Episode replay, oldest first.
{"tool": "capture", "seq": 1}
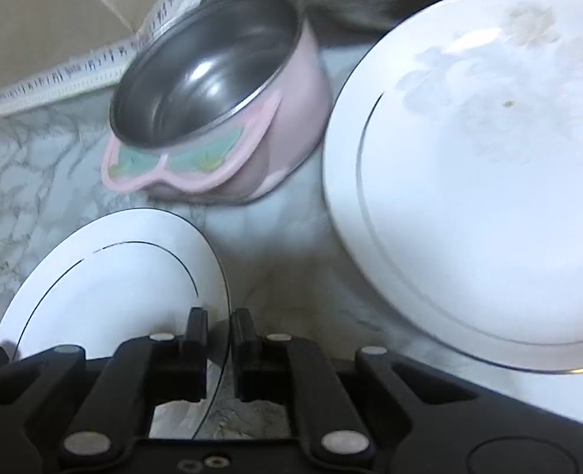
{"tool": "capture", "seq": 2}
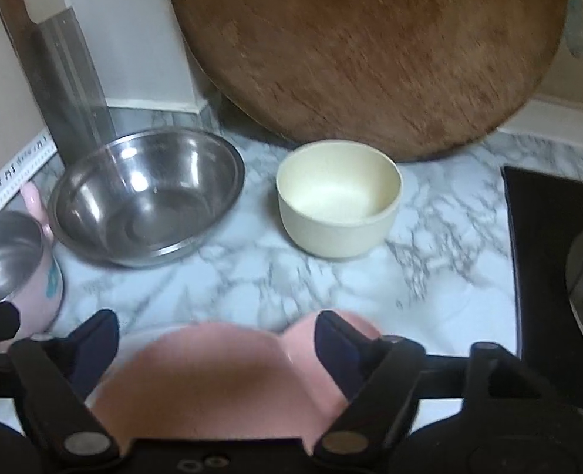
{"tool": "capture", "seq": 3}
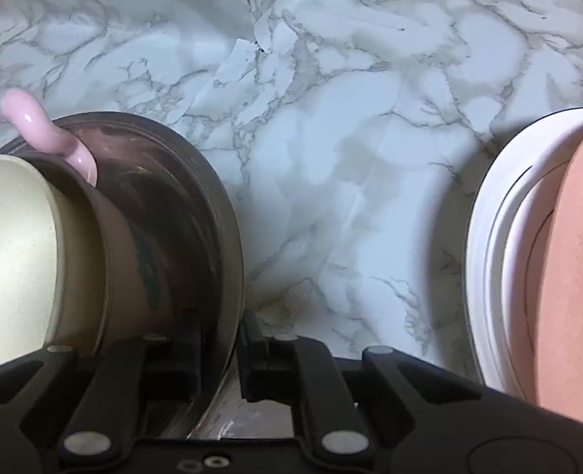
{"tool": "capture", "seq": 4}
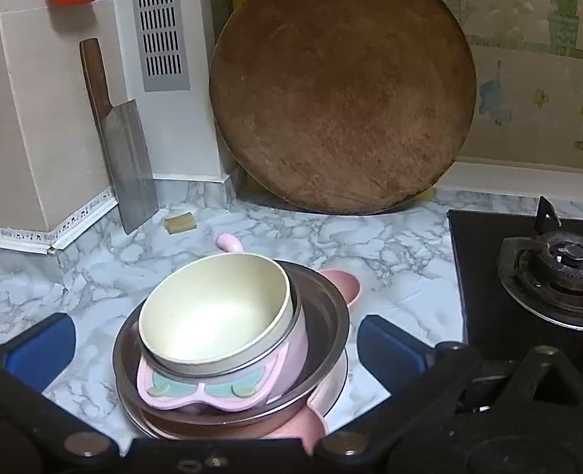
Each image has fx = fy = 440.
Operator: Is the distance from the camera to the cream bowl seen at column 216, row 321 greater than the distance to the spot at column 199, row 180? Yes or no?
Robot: No.
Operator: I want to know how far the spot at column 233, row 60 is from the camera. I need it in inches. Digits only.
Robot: 22.7
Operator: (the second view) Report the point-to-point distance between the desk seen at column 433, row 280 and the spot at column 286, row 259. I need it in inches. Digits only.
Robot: 5.3
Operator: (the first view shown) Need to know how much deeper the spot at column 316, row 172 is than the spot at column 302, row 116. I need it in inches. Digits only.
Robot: 1.4
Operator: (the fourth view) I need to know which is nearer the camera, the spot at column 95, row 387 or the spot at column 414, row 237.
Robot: spot at column 95, row 387
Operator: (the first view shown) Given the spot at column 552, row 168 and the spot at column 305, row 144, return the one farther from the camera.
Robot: spot at column 305, row 144
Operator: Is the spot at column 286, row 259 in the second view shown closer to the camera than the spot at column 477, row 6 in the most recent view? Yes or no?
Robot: Yes.
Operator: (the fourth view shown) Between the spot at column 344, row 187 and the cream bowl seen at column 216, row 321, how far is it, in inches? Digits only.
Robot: 14.6
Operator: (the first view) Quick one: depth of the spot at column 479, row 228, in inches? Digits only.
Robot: 7.1
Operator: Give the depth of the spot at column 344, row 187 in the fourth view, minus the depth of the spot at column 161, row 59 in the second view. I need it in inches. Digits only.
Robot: 8.6
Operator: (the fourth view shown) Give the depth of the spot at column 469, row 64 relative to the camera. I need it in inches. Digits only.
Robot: 21.2
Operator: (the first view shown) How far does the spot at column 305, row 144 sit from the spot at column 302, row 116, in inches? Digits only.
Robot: 0.8
